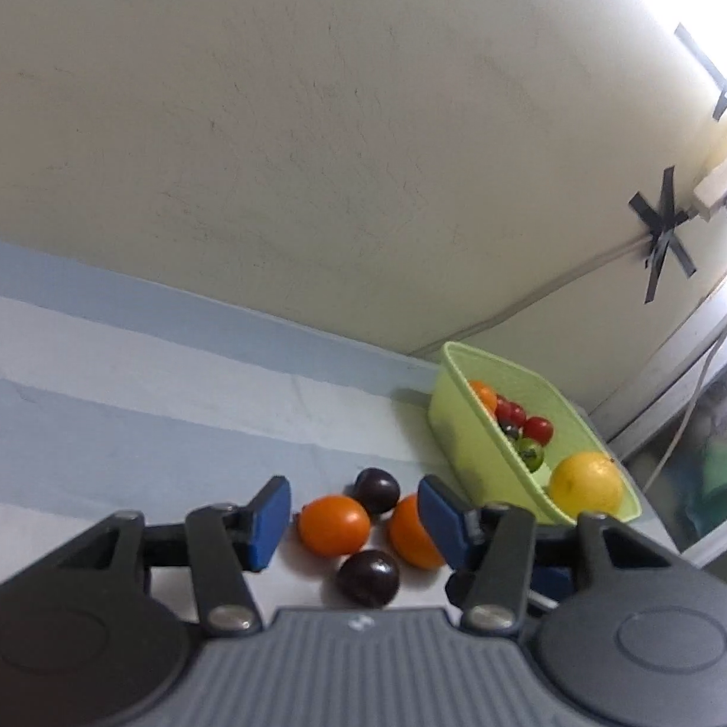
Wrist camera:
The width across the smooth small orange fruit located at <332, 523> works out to 3.0 cm.
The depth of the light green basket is 25.4 cm.
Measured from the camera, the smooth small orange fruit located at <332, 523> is 16.8 cm away.
